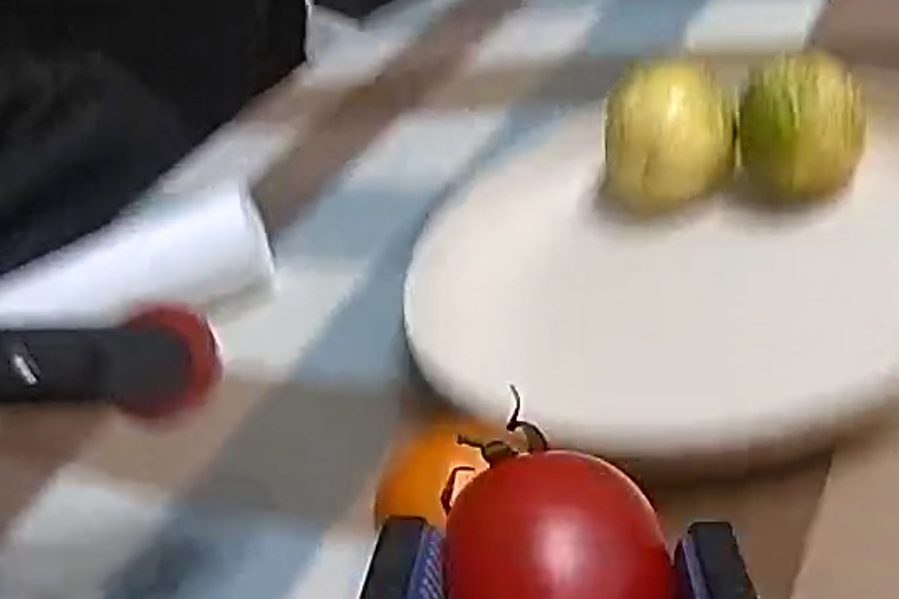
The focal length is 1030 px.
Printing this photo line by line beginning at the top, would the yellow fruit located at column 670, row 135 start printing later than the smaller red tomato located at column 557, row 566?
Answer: no
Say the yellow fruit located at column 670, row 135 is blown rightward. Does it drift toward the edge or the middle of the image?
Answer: the edge
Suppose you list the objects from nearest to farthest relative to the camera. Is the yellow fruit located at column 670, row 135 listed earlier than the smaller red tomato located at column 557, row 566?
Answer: no
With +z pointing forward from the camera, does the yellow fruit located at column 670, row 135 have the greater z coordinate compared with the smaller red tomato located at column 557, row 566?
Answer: yes
